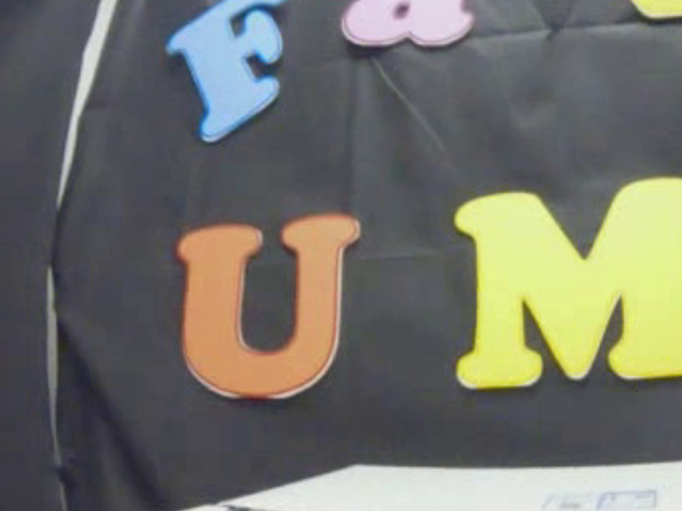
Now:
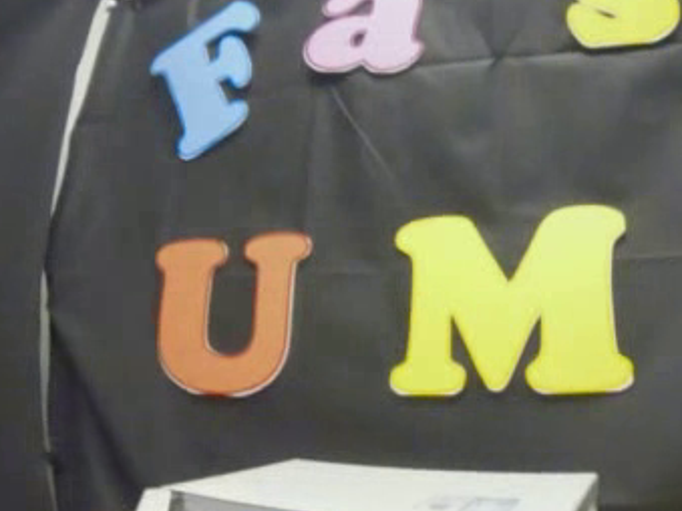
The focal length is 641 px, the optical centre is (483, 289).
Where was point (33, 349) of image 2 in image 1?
[39, 352]
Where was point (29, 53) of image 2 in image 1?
[33, 33]
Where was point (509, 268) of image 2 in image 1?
[583, 246]
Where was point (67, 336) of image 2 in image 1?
[77, 338]
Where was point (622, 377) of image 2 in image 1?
out of view
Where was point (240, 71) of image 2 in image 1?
[269, 46]
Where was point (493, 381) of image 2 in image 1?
[573, 367]
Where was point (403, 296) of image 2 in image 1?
[467, 280]
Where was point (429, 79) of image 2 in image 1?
[482, 51]
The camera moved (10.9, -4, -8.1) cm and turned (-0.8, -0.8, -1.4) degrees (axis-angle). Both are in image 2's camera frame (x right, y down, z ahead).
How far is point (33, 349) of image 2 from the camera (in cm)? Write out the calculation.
Same point in image 1: (39, 352)
Lens distortion: too large to triangulate
Depth ≈ 101.2 cm
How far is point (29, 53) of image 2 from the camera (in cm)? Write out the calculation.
Same point in image 1: (33, 33)
Lens distortion: too large to triangulate
Depth ≈ 101.3 cm
